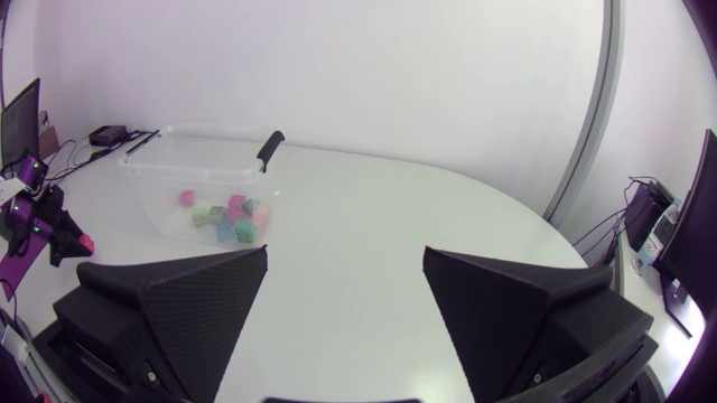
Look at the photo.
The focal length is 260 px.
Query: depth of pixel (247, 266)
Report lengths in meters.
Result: 0.083 m
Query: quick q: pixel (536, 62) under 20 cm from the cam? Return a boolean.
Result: False
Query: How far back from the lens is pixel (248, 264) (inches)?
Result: 3.3 in
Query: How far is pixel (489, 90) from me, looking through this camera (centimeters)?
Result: 63.7 cm
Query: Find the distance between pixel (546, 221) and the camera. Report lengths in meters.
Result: 0.598 m
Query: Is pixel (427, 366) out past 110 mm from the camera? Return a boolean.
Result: True
